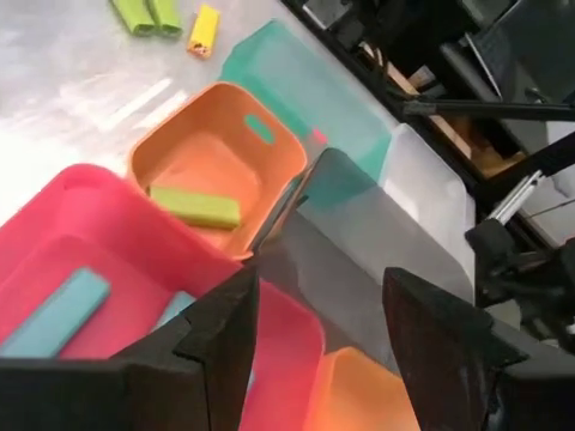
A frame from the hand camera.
Point (336,122) farther than point (404,311) by?
about 15.0 in

Point (558,44) is how far from point (336,122)?
about 52.7 in

Say the depth of point (135,169).
about 10.2 in

how far away is point (347,175) from the camera in this shot
about 13.9 in

Work out how much farther point (486,181) lies from the camera than point (325,357) does.
about 17.1 in

In the actual world, point (486,181) is how far from point (325,357)?
about 22.1 in

Depth of point (558,44) from the viewer?
about 53.7 in

Measure point (404,311) to point (347,175), straight line.
about 10.7 in

